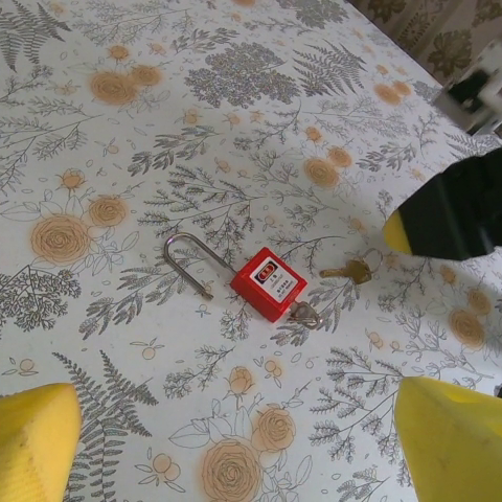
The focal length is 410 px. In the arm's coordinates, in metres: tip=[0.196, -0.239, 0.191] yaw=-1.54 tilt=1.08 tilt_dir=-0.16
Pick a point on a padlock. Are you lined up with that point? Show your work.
Padlock: at (267, 282)
Where the gripper would land if it went straight down: (138, 475)
Offset right in the image: about 0.078 m
Offset up in the image: about 0.127 m
Image right, in the arm's axes = (cos(yaw), sin(yaw)) = (cos(-1.54), sin(-1.54)) = (0.031, -1.000)
Image up, in the arm's axes = (-sin(yaw), cos(yaw)) = (1.000, 0.031)
Move = offset right * image right + offset up * image up = 0.078 * (0.031, -1.000) + 0.127 * (1.000, 0.031) = (0.129, -0.074) m
Target = tip + move = (0.196, -0.239) + (0.129, -0.074) = (0.325, -0.313) m
Length of the move = sqrt(0.129^2 + (-0.074)^2) = 0.149 m
Lined up (within 0.02 m)? 0.149 >= 0.02, so no
